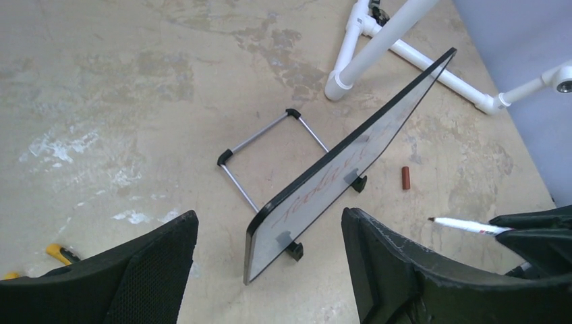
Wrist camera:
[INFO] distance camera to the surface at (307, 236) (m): 0.41
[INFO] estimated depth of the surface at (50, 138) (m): 0.33
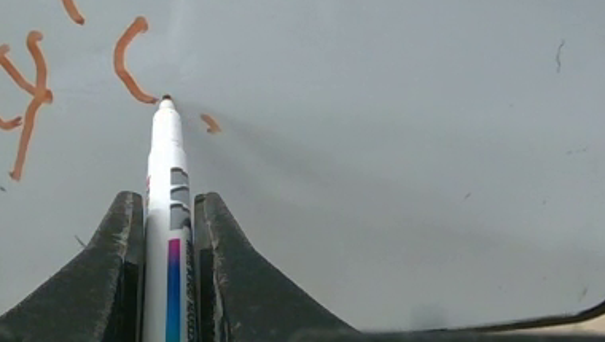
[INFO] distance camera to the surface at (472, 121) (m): 0.22
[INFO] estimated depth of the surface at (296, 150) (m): 0.22
